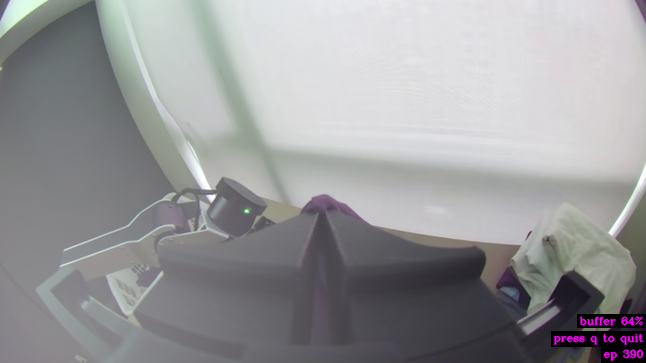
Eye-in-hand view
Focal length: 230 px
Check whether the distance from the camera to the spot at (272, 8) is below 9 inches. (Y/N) N
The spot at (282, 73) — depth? Around 20.8 inches.
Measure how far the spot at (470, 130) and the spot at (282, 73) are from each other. Approximately 17.5 inches.
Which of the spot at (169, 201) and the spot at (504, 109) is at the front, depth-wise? The spot at (169, 201), by the look of it.
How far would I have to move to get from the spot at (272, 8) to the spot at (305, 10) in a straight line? I get 3.4 inches.
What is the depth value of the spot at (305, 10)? 15.9 inches or so.
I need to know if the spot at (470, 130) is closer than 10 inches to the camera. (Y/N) N
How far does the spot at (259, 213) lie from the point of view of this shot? 10.7 inches.
